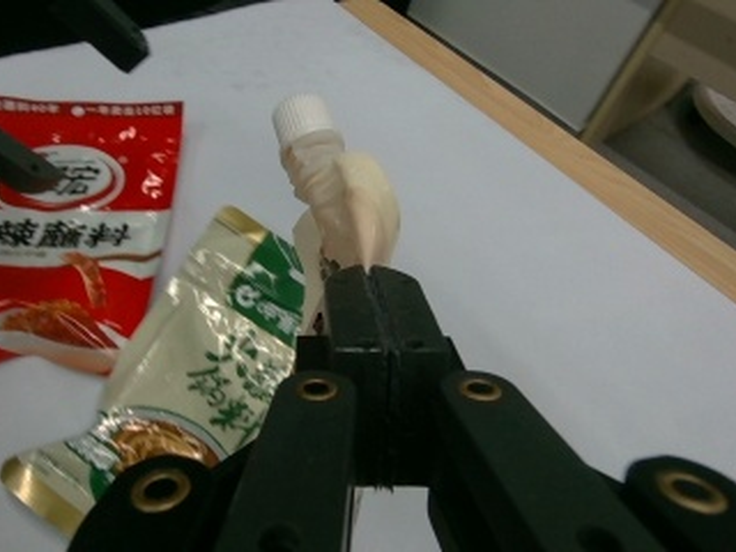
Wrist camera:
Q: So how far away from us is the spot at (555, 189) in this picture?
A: 0.422 m.
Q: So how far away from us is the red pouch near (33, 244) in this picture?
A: 0.283 m.
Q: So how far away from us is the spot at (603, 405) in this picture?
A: 0.306 m.
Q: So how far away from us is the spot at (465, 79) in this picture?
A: 0.540 m.
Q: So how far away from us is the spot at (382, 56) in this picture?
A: 0.503 m.
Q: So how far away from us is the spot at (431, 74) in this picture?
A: 0.499 m.
